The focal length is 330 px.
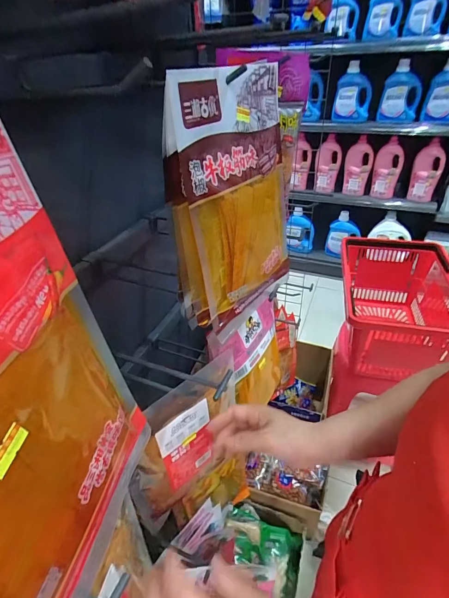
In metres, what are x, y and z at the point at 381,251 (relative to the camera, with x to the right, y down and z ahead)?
(0.544, -0.165, 1.147)

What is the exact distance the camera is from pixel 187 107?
282 millimetres

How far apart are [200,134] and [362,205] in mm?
1788

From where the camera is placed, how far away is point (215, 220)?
34.4 centimetres

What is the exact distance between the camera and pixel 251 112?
348 mm

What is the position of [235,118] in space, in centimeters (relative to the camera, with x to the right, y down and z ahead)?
(1.1, -18.0, 33.0)

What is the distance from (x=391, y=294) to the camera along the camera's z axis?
3.947ft

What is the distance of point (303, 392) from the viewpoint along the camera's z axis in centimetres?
120.2

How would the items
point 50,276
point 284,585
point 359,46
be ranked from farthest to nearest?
point 359,46 → point 284,585 → point 50,276

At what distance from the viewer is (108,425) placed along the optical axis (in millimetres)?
235

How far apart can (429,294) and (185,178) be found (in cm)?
114.3

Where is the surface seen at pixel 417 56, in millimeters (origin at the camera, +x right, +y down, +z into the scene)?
(906, -1141, 1557)

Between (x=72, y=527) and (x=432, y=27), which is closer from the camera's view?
(x=72, y=527)

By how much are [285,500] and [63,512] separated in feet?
2.59

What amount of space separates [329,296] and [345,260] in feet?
2.89

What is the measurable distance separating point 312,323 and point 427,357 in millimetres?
1121

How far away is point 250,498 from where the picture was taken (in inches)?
33.24

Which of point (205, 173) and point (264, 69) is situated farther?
point (264, 69)

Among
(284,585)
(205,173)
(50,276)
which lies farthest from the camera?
(284,585)

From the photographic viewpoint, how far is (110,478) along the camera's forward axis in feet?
0.77

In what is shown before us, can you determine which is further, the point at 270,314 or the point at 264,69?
the point at 270,314

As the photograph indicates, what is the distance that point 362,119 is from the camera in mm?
1787

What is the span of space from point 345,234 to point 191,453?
5.896ft
